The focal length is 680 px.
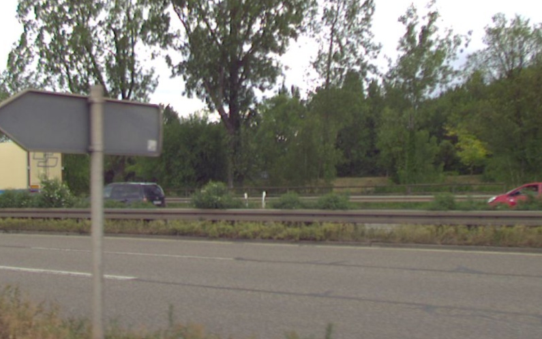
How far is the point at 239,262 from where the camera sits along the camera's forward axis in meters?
13.6

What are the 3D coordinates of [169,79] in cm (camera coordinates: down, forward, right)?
(-593, 4574, -694)

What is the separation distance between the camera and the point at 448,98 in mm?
44329

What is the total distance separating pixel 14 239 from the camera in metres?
21.3

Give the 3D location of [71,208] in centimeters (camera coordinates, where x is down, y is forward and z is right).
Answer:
(125, 2188, -663)

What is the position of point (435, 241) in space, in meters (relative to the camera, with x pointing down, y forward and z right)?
(1.57, 15.64, 3.60)

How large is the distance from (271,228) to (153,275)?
6638 millimetres

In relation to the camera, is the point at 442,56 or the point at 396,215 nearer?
the point at 396,215

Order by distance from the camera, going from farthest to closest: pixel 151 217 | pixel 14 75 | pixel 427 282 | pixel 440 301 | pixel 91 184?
pixel 14 75 > pixel 151 217 > pixel 427 282 > pixel 440 301 > pixel 91 184

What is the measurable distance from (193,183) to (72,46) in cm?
1343

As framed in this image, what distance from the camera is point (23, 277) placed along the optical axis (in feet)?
36.6

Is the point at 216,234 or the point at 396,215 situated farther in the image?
the point at 216,234

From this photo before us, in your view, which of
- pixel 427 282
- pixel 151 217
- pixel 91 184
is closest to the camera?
pixel 91 184

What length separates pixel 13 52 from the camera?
58840mm

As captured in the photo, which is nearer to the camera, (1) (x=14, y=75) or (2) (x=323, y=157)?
(2) (x=323, y=157)

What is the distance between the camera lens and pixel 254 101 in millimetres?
49742

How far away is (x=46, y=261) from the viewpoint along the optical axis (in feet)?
45.3

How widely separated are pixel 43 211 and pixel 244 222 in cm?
797

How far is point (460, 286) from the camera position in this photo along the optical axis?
9.97 meters

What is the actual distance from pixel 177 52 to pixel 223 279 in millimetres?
35754

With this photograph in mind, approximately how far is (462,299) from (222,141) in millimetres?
43049

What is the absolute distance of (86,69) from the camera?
4916cm

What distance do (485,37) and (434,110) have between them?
5.11 m
